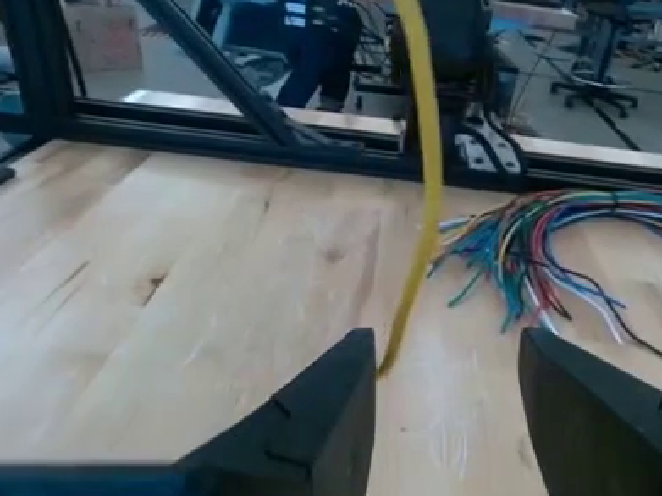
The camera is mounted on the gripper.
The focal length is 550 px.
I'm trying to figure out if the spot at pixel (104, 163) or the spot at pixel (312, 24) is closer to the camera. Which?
the spot at pixel (104, 163)
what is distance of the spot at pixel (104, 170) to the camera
48.5 cm
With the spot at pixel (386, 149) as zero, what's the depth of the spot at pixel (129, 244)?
-14.6 cm
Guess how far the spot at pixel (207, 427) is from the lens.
25.3 cm
